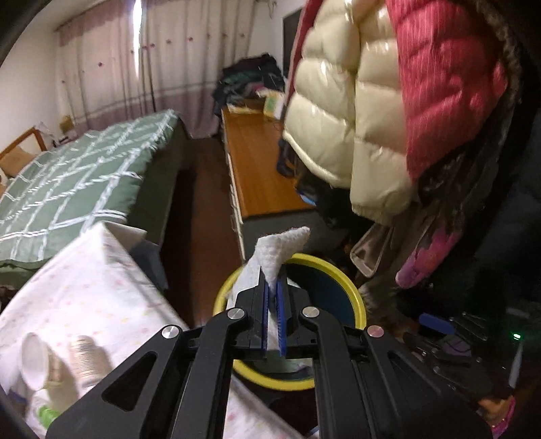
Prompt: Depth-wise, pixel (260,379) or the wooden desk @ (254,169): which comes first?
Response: pixel (260,379)

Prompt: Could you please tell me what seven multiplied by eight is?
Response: Seven multiplied by eight is fifty-six.

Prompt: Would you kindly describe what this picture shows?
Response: A dark gripper holds a crumpled pale item above a yellow-rimmed bin, with puffy jackets hanging on the right, a green-covered bed on the left and a table with a patterned cloth in front of it.

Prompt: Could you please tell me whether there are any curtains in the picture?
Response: Yes, there are curtains hanging at the back of the room.

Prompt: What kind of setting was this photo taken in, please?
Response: A bedroom

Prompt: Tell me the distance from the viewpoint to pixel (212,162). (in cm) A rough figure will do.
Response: 210 cm

